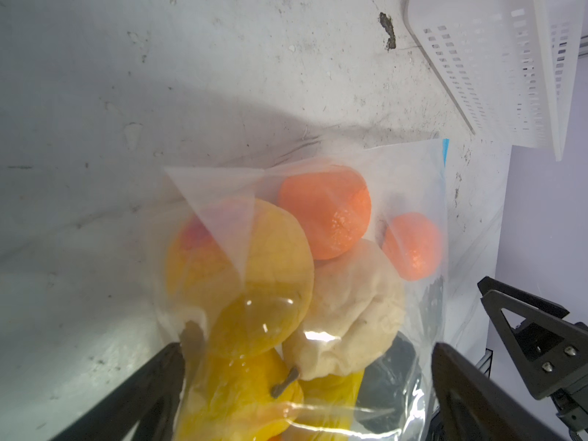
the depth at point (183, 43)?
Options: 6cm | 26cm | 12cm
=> 12cm
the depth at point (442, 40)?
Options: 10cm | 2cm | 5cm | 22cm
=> 22cm
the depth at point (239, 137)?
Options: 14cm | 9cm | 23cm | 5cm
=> 14cm
